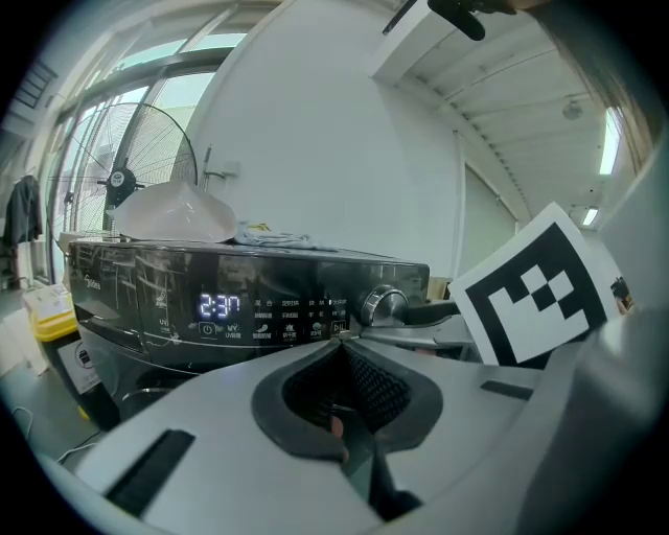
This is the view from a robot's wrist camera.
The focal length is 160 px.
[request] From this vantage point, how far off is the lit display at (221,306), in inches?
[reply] roughly 5.0 in
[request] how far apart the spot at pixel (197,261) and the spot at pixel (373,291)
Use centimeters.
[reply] roughly 18.7 cm
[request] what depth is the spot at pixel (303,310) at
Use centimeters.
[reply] roughly 15.5 cm
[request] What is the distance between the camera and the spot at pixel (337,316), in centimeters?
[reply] roughly 17.0 cm
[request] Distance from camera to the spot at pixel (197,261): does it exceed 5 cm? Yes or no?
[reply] yes
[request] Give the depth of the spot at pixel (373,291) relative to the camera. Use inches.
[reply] roughly 7.3 in
